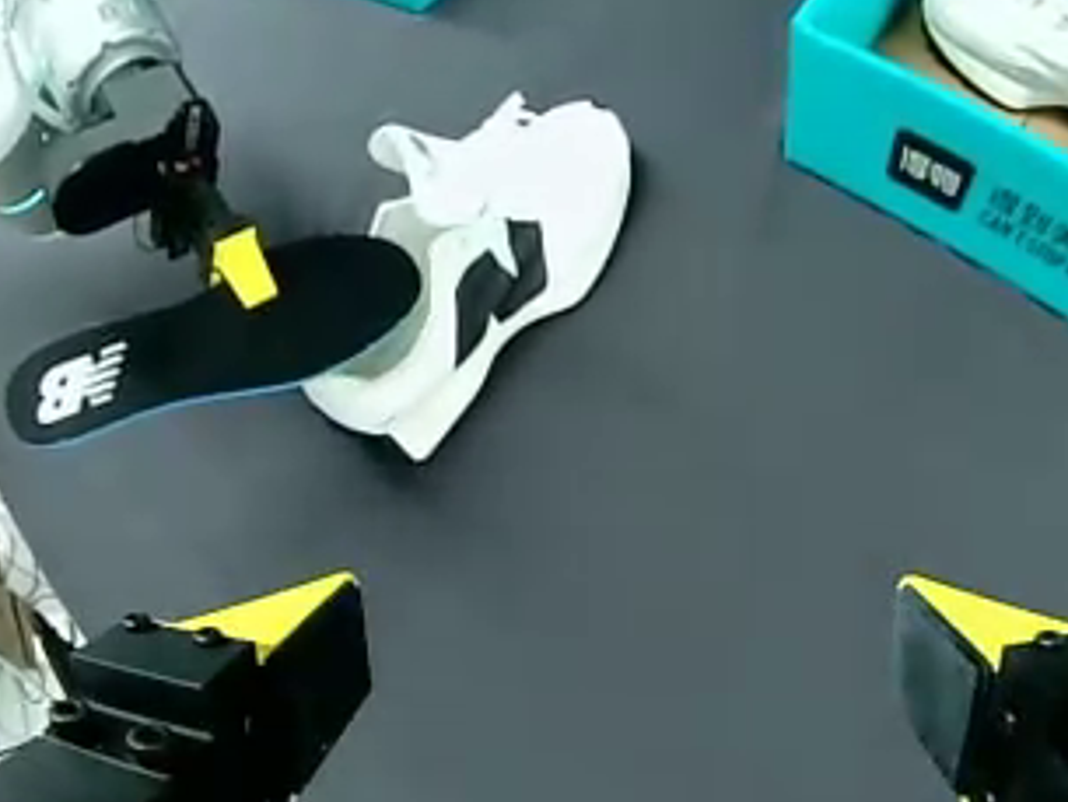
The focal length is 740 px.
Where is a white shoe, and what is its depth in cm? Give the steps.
Position in the image: (512, 211)
Endpoints: (423, 458), (519, 96)
Size in the image = √((519 − 423)² + (458 − 96)²) = 375 px
Actual size ≈ 25.8 cm
Depth = focal length × actual size ÷ size in the image = 740 × 25.8 ÷ 375 = 50.9 cm
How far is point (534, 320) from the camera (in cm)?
51.4
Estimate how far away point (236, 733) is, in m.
0.06
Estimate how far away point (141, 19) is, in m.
0.38
